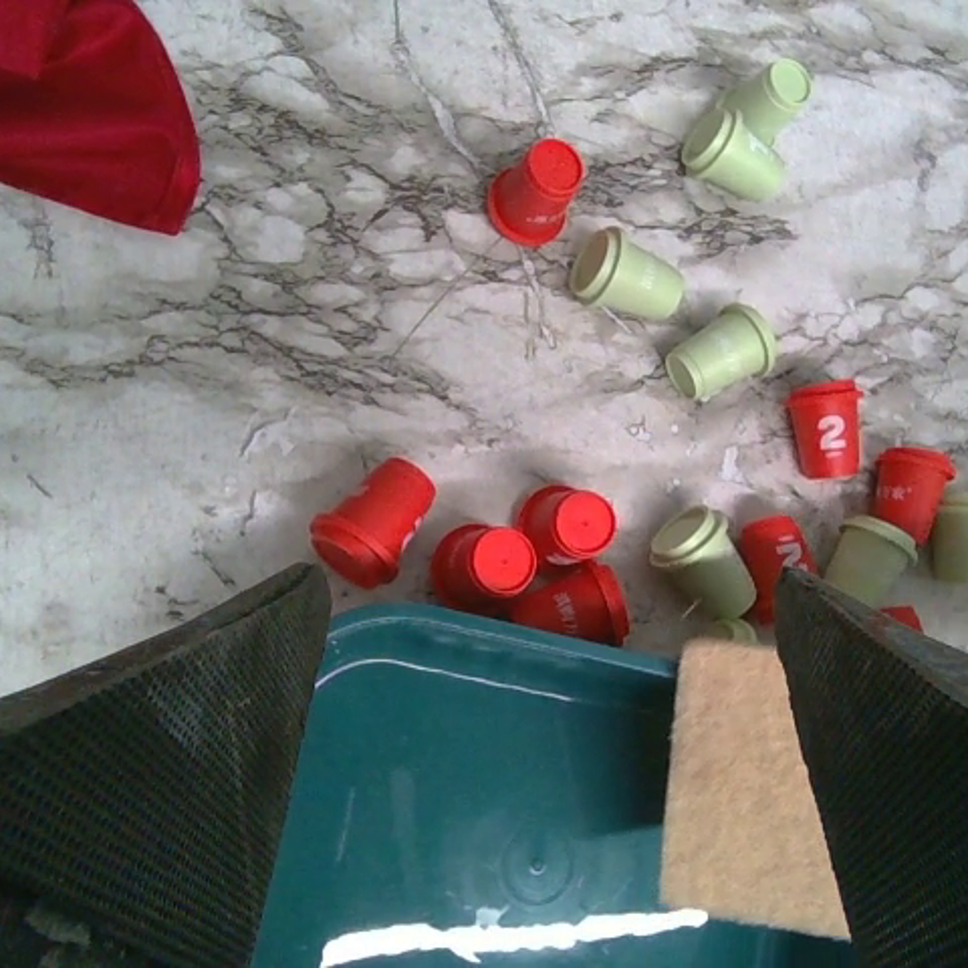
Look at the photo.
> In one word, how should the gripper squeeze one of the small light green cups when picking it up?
Gently
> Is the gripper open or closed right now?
It is open
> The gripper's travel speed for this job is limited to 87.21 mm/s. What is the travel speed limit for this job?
87.21 mm/s
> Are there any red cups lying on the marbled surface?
Yes, there are several red cups on the surface.
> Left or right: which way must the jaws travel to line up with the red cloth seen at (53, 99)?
Going by the photo, left.
